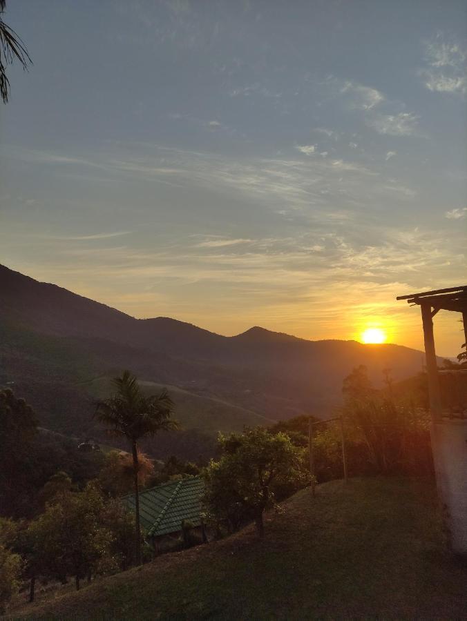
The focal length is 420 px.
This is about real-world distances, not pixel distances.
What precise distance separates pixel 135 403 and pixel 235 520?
700cm

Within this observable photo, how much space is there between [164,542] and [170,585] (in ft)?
31.5

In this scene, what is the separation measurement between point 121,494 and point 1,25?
37.7 m

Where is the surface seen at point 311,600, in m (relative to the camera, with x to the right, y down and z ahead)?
(2.00, 7.42, 10.65)

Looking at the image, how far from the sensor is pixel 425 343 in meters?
13.2

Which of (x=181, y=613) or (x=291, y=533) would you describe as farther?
(x=291, y=533)

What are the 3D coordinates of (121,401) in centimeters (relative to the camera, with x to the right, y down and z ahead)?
(-517, 419, 1920)

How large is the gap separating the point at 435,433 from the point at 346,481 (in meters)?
9.22

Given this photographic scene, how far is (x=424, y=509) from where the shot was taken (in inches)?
622

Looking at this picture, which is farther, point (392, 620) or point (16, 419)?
point (16, 419)

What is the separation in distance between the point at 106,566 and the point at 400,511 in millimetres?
12165

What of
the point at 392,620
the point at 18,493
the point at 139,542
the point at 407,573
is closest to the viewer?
the point at 392,620

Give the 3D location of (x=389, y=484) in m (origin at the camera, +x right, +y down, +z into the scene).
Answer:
(7.22, 8.05, 19.23)

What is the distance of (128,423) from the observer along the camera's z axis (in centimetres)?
1925

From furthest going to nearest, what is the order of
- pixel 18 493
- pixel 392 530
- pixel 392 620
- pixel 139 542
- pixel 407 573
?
pixel 18 493 → pixel 139 542 → pixel 392 530 → pixel 407 573 → pixel 392 620

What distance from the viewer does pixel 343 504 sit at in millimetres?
17328

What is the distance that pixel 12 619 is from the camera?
39.9 ft

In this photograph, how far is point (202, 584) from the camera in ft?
39.9

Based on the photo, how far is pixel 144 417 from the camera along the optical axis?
19.1m

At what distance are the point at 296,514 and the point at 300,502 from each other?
1.67 metres

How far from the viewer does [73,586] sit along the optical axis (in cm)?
2036

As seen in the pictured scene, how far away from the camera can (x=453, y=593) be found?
10.4 meters
